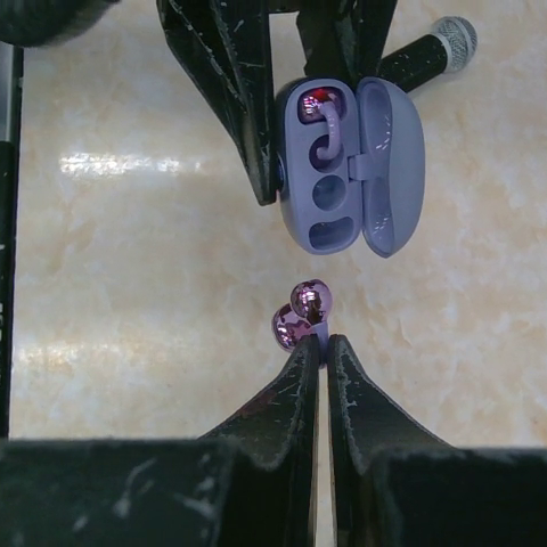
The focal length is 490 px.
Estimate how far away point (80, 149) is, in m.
0.39
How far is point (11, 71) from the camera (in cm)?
38.5
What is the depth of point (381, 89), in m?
0.16
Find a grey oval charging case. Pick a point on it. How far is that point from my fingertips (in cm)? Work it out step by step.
Where the fingertips would meet: at (325, 345), depth ≈ 14.9 cm
Grey oval charging case: at (353, 194), depth ≈ 17.9 cm
Forward = object depth - fingertip depth = 17.9 - 14.9 = 3.0 cm
Right of the fingertips ≈ 0.9 cm
Down from the fingertips ≈ -5.0 cm
Straight-line distance = sqrt(forward^2 + right^2 + down^2) = sqrt(3.0^2 + 0.9^2 + (-5.0)^2) = 5.9 cm
